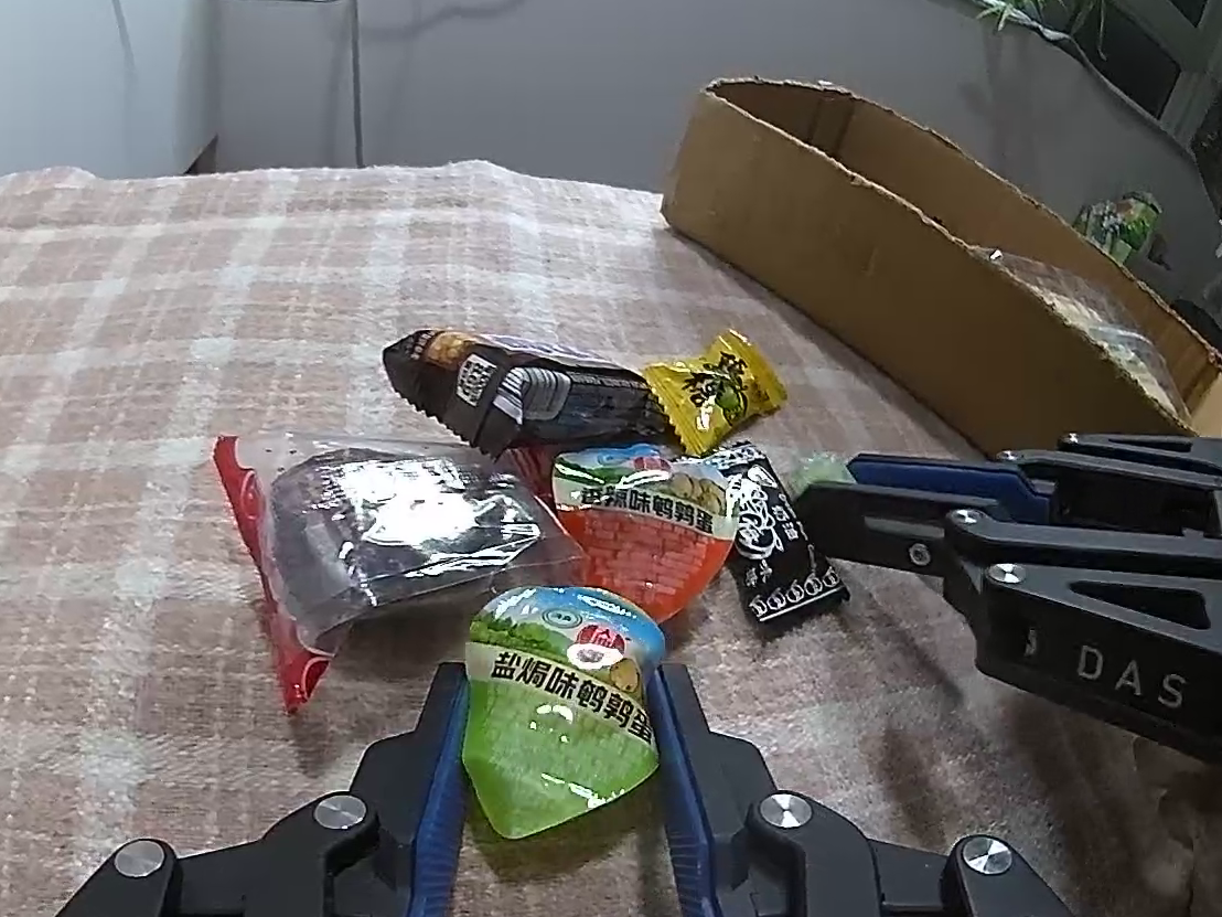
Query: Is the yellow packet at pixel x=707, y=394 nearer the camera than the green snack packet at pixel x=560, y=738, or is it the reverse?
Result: the green snack packet
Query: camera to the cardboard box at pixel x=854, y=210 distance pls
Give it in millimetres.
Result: 194 millimetres
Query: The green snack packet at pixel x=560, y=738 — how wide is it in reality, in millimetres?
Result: 29 millimetres
